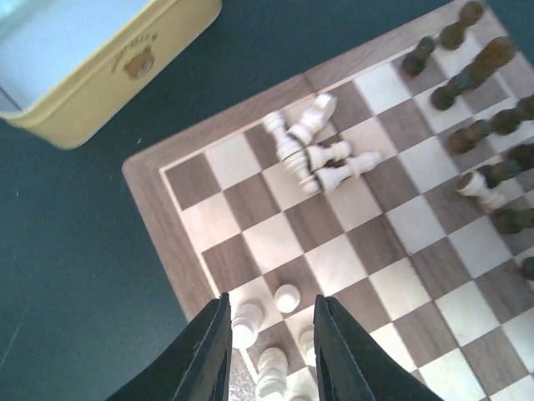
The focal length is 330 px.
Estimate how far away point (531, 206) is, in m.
0.21
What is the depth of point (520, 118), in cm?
19.8
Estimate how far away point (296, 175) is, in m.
0.22
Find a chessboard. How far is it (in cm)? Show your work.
Pixel: (409, 252)
Endpoints: (135, 200), (474, 200)
Span in the image = 474 - 135 = 339 px
Physical span ≈ 22.4 cm
Distance from the camera = focal length · physical span / span in the image = 330 · 22.4 / 339 = 21.8 cm
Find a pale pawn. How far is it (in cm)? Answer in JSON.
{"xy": [319, 154], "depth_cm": 20.6}
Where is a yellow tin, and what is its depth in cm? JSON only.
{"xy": [60, 58], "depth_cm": 27.0}
